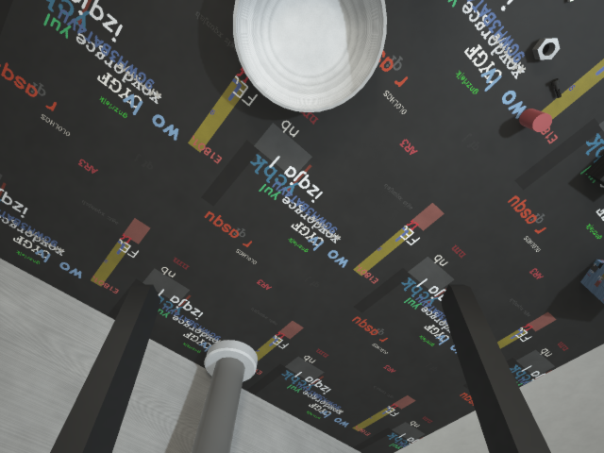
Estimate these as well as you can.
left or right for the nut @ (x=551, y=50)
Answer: My answer: right.
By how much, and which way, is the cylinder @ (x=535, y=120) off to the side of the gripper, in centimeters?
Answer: 25.3 cm right to line up with the cylinder @ (x=535, y=120).
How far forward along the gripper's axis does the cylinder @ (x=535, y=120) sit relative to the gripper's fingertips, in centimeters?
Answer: About 27.7 cm along the axis.
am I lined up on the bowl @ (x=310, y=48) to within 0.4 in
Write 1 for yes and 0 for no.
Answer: 0
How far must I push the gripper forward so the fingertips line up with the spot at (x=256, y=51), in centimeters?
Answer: 31.3 cm.
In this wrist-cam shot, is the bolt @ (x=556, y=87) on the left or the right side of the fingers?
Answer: Right, judging by the image.
